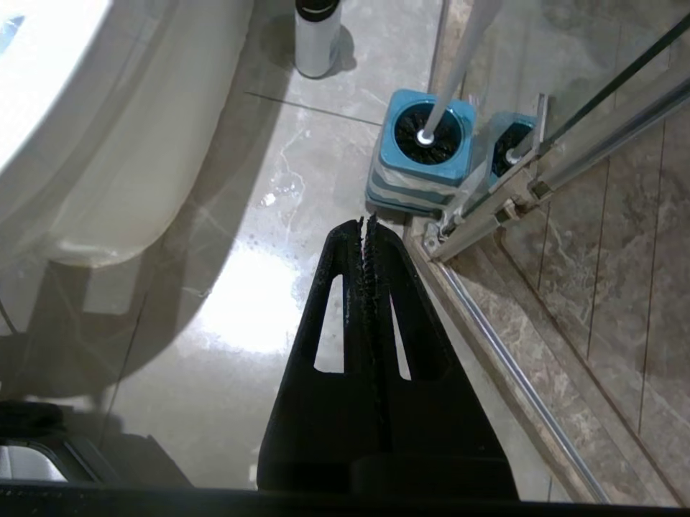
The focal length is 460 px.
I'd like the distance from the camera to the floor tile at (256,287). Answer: around 65.3 cm
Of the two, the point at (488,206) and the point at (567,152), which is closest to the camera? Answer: the point at (567,152)
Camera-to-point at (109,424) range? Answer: around 59.1 cm
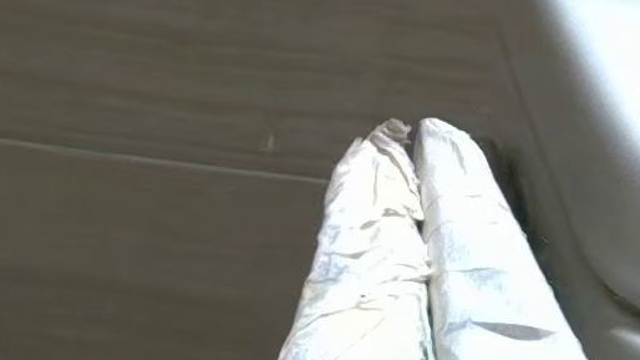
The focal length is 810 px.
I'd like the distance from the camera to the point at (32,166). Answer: around 48.6 cm
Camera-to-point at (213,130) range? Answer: around 47.0 cm
